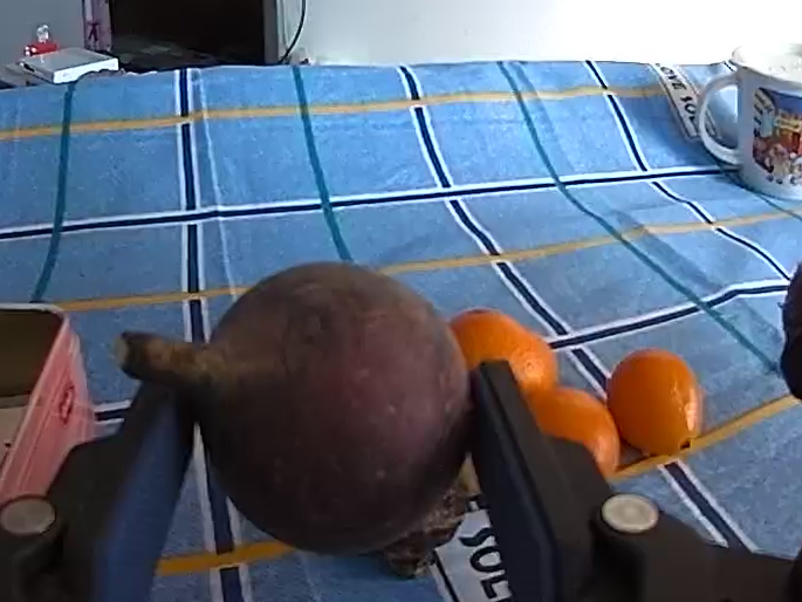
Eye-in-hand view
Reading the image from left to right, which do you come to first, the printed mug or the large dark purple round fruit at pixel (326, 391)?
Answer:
the large dark purple round fruit
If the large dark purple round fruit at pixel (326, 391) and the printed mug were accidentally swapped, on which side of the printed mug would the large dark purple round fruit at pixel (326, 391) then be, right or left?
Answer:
right
